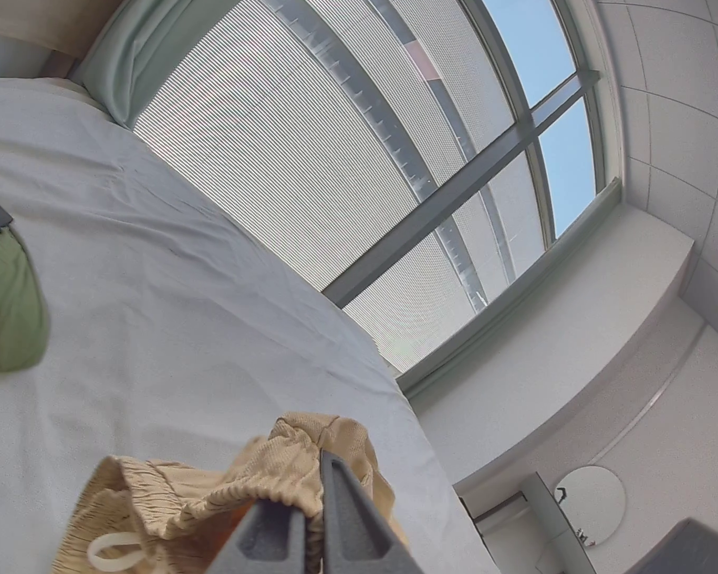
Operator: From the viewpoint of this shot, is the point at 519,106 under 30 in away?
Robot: no
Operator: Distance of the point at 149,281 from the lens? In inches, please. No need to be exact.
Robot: I'd say 13 in.
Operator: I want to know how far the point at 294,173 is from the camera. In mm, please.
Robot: The camera is 1159 mm from the point at 294,173.
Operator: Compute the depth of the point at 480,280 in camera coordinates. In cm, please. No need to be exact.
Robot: That's 191 cm.
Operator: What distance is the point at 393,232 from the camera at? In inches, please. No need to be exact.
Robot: Roughly 61 in.
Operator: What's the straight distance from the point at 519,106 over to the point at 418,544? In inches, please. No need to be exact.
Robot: Best guess: 81 in.
